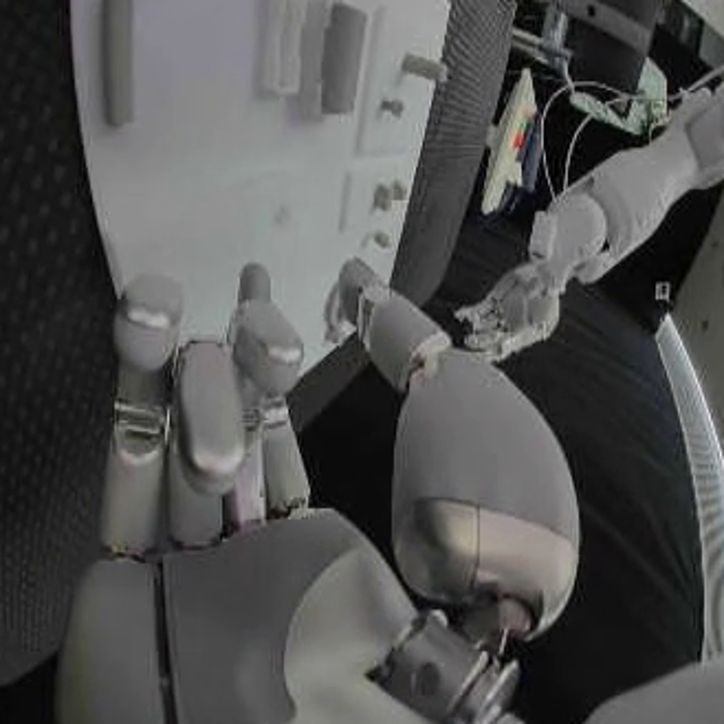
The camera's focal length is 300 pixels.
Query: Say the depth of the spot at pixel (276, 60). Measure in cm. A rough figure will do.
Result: I'd say 14 cm.
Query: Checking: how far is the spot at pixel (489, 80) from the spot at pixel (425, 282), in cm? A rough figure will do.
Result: Roughly 40 cm in a straight line.
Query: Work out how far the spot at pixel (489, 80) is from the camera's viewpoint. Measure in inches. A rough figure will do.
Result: 19 in or so.
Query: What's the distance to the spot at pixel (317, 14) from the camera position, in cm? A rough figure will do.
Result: Maybe 15 cm.
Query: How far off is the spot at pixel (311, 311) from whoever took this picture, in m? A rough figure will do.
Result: Approximately 0.32 m.
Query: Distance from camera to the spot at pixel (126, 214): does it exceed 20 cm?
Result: no
